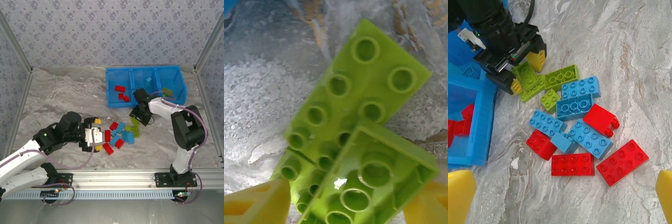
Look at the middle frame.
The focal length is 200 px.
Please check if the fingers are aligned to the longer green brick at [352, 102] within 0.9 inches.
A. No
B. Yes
A.
